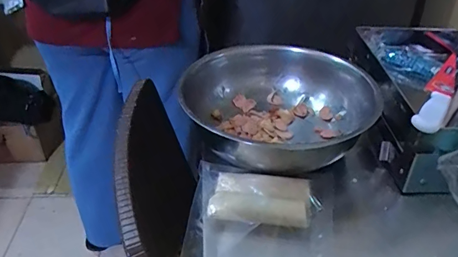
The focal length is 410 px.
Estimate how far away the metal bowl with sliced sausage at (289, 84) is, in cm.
55.0
